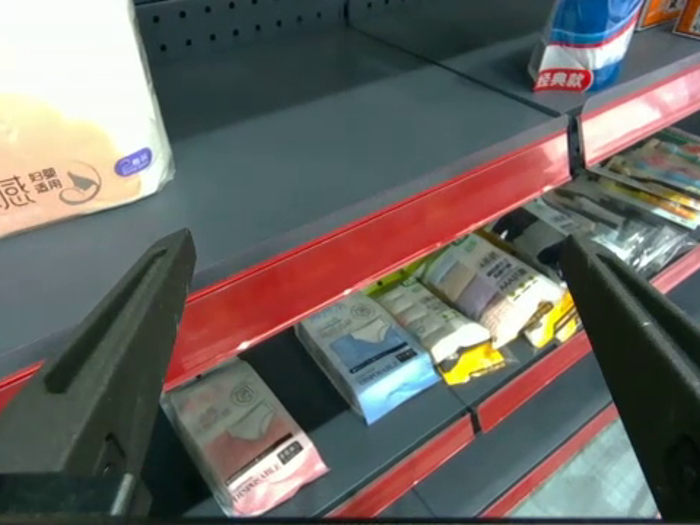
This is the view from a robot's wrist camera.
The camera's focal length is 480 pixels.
<question>Which is closer: the shelf at pixel column 360, row 161, the point at column 162, row 223?</question>
<answer>The point at column 162, row 223.</answer>
<question>Which is closer: the point at column 406, row 372, the point at column 635, row 98?</question>
<answer>The point at column 635, row 98.</answer>
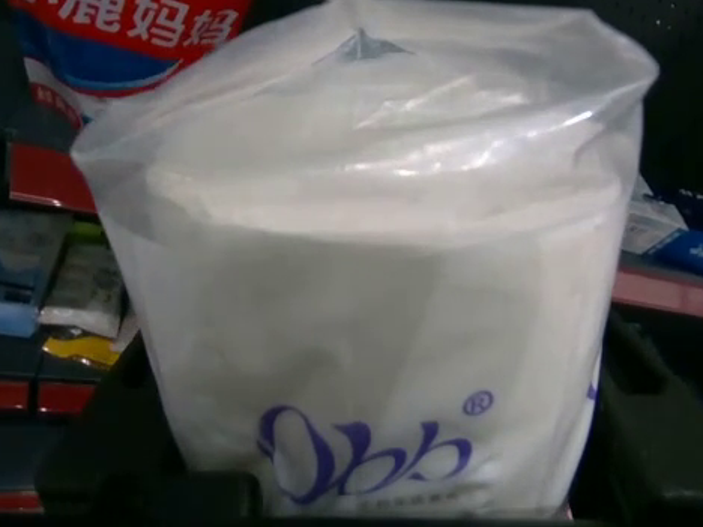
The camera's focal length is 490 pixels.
<question>Which is closer: the point at column 8, row 328, the point at column 53, row 15?</question>
<answer>The point at column 53, row 15.</answer>
